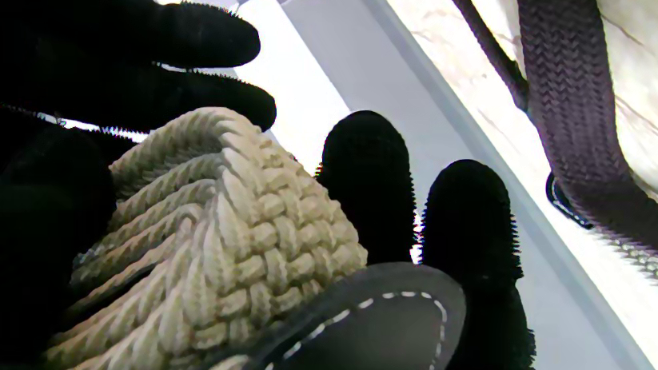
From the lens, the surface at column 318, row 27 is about 16.8 in away.
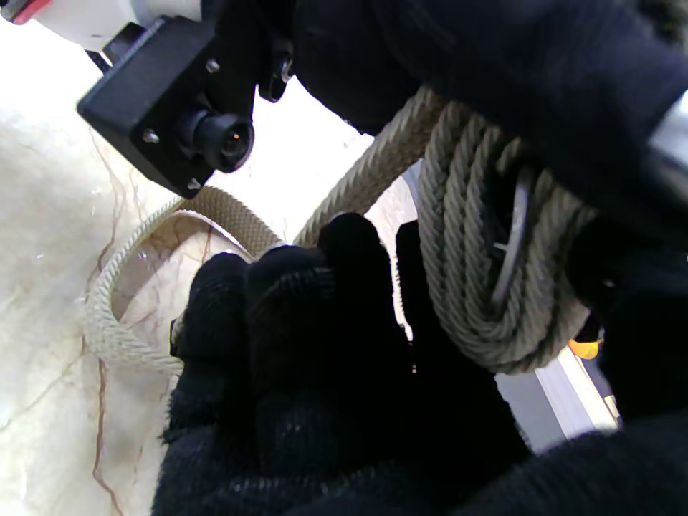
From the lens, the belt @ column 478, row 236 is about 3.5 in away.
